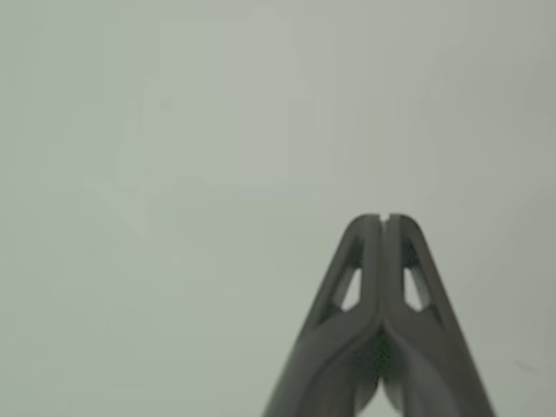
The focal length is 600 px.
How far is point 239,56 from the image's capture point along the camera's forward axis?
632mm

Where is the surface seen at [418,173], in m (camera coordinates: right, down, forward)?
(0.160, -0.041, 0.676)

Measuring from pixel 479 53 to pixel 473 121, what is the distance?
77 millimetres

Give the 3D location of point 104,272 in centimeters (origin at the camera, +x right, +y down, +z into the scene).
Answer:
(-21.6, 7.9, 78.7)

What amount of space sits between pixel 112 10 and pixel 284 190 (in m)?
0.260

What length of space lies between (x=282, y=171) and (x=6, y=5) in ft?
1.052

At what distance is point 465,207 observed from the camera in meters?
0.690

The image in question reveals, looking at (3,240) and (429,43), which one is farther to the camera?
(3,240)

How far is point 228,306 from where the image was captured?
796 millimetres

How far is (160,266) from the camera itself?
77.4 cm

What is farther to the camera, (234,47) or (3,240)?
(3,240)

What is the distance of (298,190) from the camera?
702mm

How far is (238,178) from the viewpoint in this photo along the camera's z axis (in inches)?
27.72

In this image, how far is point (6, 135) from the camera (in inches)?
27.77

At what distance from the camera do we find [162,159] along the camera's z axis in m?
0.701

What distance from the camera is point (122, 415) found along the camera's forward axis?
0.911 m

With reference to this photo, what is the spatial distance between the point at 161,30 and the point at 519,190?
43.6cm

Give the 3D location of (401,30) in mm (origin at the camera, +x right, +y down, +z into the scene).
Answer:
(124, -186, 599)

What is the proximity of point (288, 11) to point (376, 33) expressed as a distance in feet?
0.300

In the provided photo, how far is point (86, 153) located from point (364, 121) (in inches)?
12.31
